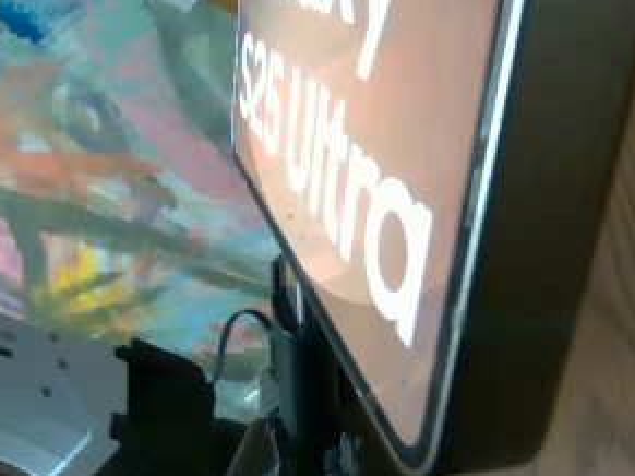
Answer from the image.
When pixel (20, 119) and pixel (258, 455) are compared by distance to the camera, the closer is pixel (258, 455).
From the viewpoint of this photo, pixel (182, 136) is 970 mm away.
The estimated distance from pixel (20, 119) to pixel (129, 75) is 173 mm.
